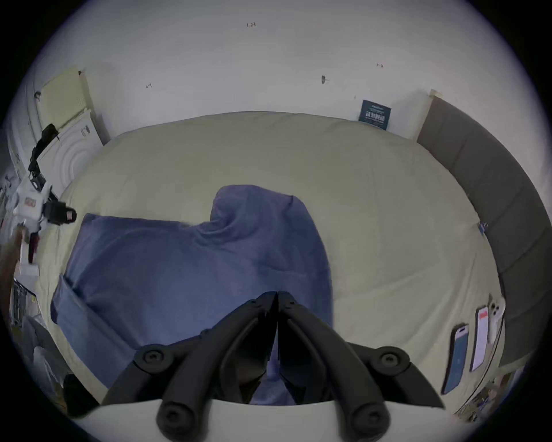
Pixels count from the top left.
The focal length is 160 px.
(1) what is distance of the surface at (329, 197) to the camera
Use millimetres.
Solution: 309
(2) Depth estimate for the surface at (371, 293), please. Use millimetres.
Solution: 201
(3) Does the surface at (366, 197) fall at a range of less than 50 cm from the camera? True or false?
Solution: true
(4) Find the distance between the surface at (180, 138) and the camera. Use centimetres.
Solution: 50.7
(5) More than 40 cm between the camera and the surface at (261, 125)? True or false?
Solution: true
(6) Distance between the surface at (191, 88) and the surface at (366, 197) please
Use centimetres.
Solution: 95.9
